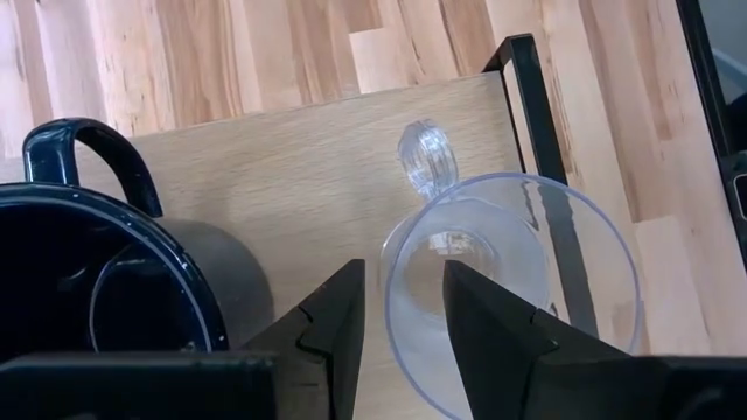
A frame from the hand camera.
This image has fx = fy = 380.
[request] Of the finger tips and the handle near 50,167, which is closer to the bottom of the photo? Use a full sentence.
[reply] The finger tips are closer to the bottom edge than the handle near 50,167.
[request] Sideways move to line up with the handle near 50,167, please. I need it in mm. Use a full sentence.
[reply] The left-right offset of the handle near 50,167 with respect to the end effector is 111mm left.
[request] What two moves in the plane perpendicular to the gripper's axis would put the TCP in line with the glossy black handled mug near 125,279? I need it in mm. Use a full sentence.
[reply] To line the gripper up with the glossy black handled mug near 125,279 in its own frame, it should move 130mm left and 36mm down.
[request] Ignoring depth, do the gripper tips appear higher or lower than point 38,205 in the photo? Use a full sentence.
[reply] In the photo, the gripper tips appear lower than point 38,205.
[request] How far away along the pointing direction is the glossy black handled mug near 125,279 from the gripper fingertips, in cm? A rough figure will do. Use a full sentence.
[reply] The forward distance from the fingertips along the tool axis to the glossy black handled mug near 125,279 is 6cm.
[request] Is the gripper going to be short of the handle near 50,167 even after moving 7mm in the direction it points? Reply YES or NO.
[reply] YES.
